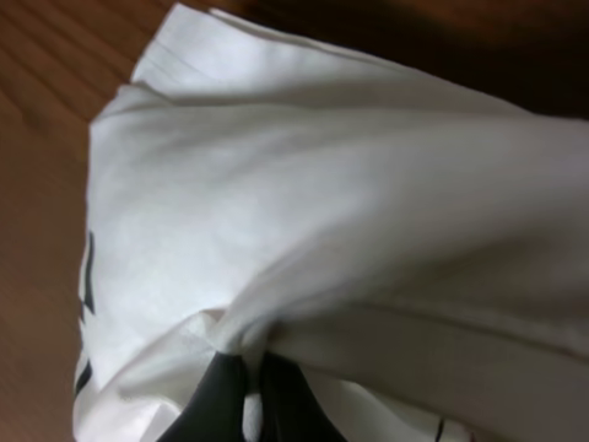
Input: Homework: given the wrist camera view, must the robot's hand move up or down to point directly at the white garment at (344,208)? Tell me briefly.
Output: Up in the wrist-cam view.
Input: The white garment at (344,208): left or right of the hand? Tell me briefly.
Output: Should be right.
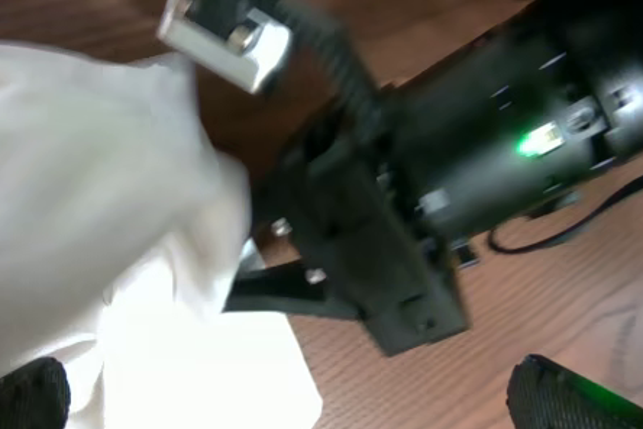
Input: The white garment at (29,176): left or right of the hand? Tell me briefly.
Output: Should be left.
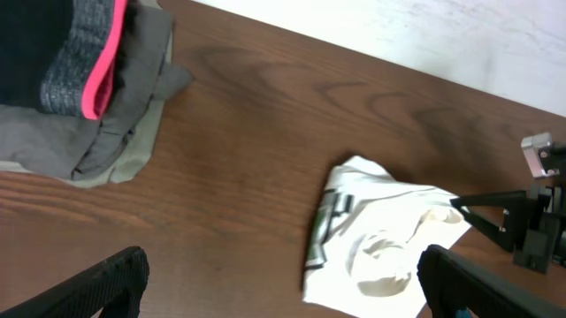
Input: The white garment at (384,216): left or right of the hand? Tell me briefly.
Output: Should be right.
